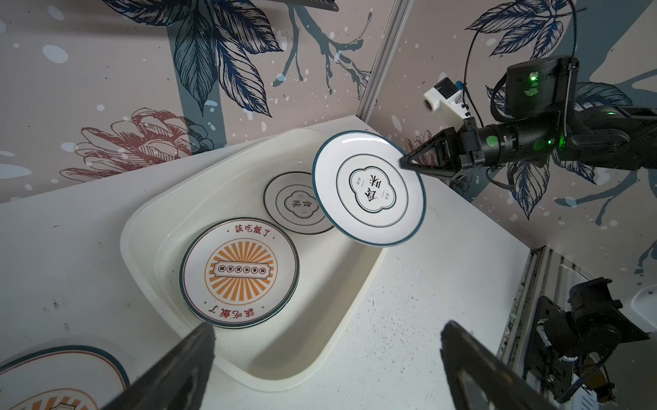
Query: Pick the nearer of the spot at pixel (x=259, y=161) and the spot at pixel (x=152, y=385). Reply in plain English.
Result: The spot at pixel (x=152, y=385), it seems.
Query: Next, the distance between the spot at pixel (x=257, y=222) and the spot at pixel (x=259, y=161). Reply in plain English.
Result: Somewhere around 14.7 centimetres.
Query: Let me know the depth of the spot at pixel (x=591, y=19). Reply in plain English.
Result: It's about 47.3 centimetres away.
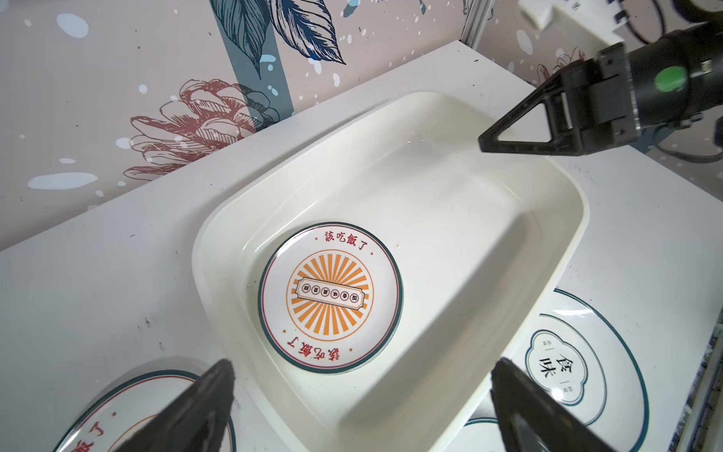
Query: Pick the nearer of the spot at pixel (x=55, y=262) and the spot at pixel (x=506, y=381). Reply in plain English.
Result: The spot at pixel (x=506, y=381), it seems.
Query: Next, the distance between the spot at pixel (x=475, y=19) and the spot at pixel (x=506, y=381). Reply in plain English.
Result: Somewhere around 88.3 centimetres.
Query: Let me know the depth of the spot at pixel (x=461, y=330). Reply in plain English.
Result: It's about 34.5 centimetres away.
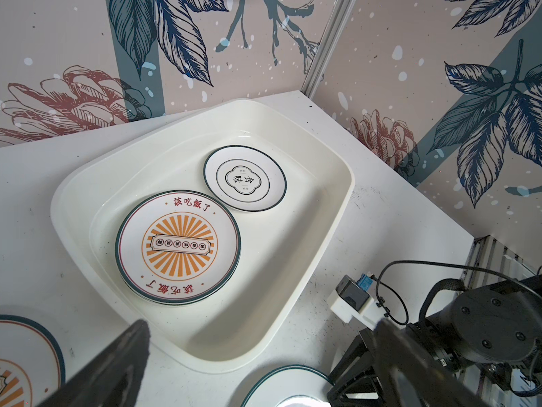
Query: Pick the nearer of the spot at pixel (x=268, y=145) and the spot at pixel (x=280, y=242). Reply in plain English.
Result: The spot at pixel (x=280, y=242), it seems.
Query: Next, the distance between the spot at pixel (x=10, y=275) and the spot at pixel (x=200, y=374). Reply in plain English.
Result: Somewhere around 26.9 centimetres.
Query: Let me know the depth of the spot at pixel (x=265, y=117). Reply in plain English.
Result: It's about 55.7 centimetres away.
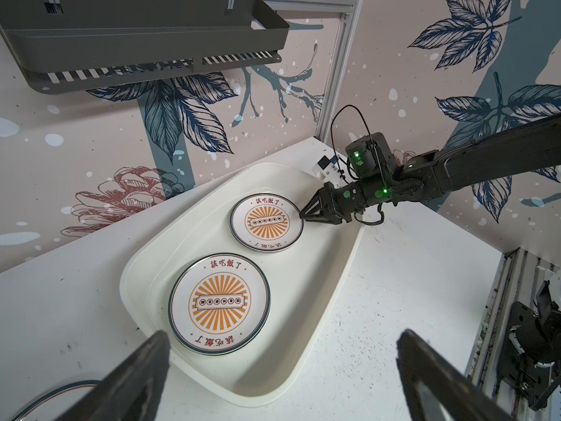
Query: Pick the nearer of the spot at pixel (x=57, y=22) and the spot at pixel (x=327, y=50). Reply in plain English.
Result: The spot at pixel (x=57, y=22), it seems.
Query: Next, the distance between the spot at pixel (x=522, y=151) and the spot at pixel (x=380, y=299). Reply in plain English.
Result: Somewhere around 34.1 centimetres.
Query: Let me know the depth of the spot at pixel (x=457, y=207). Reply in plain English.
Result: It's about 74.6 centimetres away.
